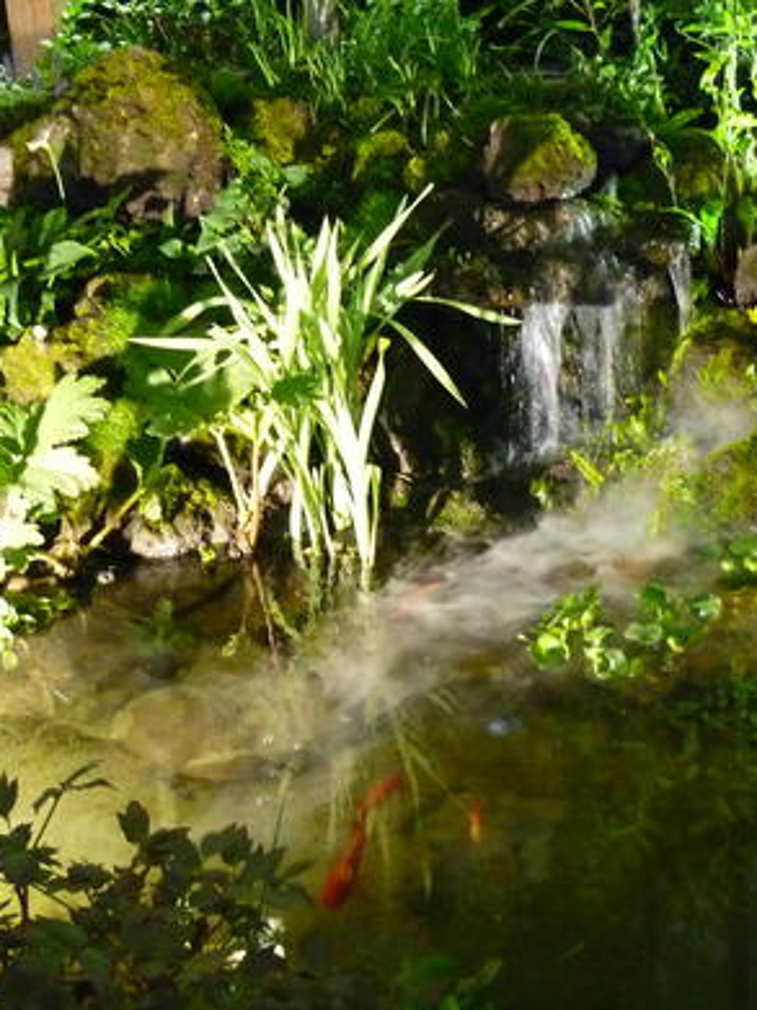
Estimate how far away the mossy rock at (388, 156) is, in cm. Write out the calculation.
Opposite edges: (352, 159), (415, 159)
Physical size ≈ 16.0 cm
Size in pixels = 415 - 352 = 63 px
Focal length ≈ 1570 px
Distance from the camera = focal length · physical size / size in pixels = 1570 · 16.0 / 63 = 398.7 cm
